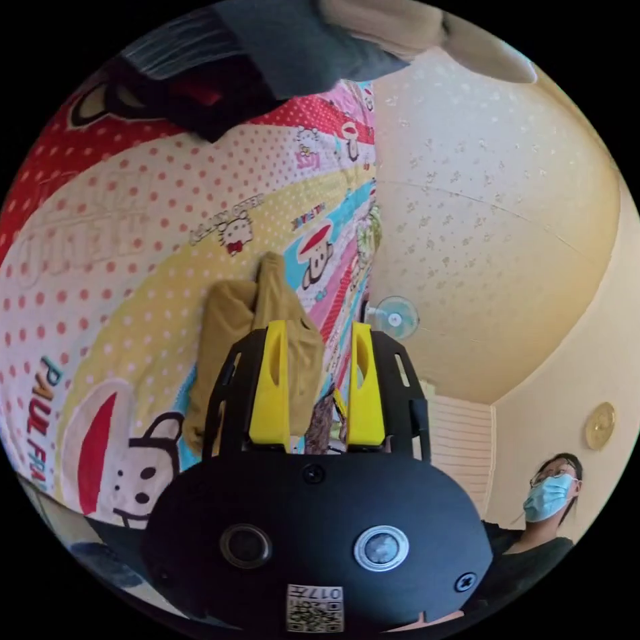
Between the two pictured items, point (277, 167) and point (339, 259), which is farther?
point (339, 259)

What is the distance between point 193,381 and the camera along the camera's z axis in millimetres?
192

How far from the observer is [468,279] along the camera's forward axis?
108.9 cm

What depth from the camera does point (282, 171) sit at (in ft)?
0.828

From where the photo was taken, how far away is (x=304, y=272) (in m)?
0.437

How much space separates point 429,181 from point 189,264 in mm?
1227

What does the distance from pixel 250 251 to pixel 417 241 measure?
1190 millimetres

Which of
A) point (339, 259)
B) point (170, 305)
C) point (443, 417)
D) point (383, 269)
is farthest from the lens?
point (443, 417)

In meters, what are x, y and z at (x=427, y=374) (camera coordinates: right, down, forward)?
(1.254, 0.620, 1.932)

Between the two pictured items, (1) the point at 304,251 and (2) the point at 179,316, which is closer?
(2) the point at 179,316

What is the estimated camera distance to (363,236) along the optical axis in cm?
90.2

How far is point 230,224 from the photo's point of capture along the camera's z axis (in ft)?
0.657

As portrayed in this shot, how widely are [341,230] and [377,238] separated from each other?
1.700 feet

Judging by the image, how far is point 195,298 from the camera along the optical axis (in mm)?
179

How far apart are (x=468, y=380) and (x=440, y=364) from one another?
0.510 m

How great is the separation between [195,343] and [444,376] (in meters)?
2.378

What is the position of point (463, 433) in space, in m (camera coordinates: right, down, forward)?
(1.759, 1.377, 1.648)

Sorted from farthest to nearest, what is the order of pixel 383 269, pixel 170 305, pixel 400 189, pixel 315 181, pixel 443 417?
pixel 443 417, pixel 383 269, pixel 400 189, pixel 315 181, pixel 170 305

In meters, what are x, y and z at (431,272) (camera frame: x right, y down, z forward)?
(0.789, -0.342, 1.189)

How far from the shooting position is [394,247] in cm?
117.4

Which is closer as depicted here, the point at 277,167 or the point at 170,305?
the point at 170,305

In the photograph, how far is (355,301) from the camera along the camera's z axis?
3.596 ft

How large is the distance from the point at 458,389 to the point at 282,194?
2.663 meters
